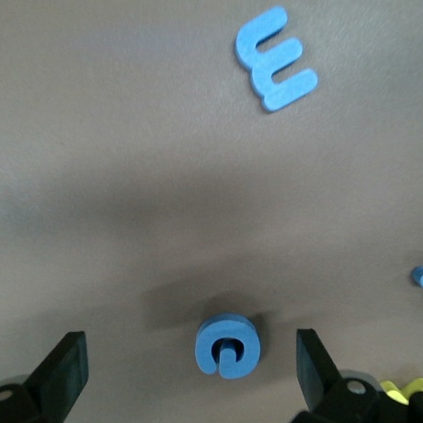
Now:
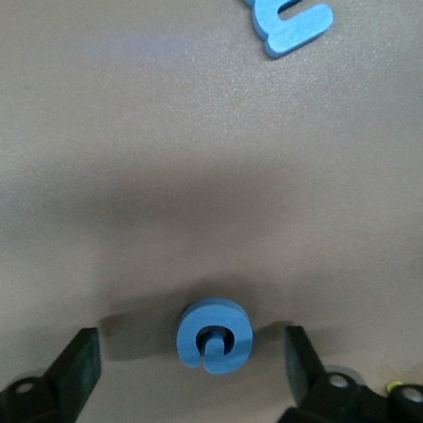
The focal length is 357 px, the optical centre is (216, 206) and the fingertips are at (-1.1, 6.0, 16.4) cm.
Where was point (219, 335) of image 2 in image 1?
[231, 345]
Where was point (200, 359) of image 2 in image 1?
[215, 366]
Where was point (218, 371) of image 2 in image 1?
[232, 376]
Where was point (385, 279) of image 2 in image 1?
[373, 292]
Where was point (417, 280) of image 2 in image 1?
[401, 293]
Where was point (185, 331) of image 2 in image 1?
[202, 344]
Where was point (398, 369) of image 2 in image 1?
[388, 370]
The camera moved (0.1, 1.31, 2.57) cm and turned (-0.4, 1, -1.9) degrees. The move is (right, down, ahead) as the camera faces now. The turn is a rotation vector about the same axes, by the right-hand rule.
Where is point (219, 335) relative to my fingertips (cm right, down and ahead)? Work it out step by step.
Same point in image 1: (231, 345)
Lens distortion: small
With the camera's turn undone = (231, 345) rotated by (0.4, -1, 1.9) degrees = (220, 342)
Disparity in y = 342 − 335 = 7 px, too small to triangulate
Depth by eye ≈ 14.5 cm
Right of the camera = (x − centre x) × depth / focal length = (219 − 216) × 14.5 / 357 = 0.1 cm
Down from the camera = (y − centre y) × depth / focal length = (335 − 206) × 14.5 / 357 = 5.2 cm
Offset = (right, down, depth) − fingertips = (0.1, 5.2, 14.5) − (-1.1, 6.0, 16.4) = (1.2, -0.8, -1.9) cm
Between the fingers? yes
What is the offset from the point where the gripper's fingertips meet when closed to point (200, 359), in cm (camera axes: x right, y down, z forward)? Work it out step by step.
Same point in image 1: (215, 366)
Lens distortion: small
With the camera's turn undone = (215, 366) rotated by (0.4, -1, 1.9) degrees = (204, 363)
Disparity in x = 204 − 200 = 4 px, too small to triangulate
Depth by eye ≈ 14.4 cm
Right of the camera = (x − centre x) × depth / focal length = (200 − 216) × 14.4 / 357 = -0.6 cm
Down from the camera = (y − centre y) × depth / focal length = (359 − 206) × 14.4 / 357 = 6.2 cm
Offset = (right, down, depth) − fingertips = (-0.6, 6.2, 14.4) − (-1.1, 6.0, 16.4) = (0.5, 0.2, -2.0) cm
Between the fingers? yes
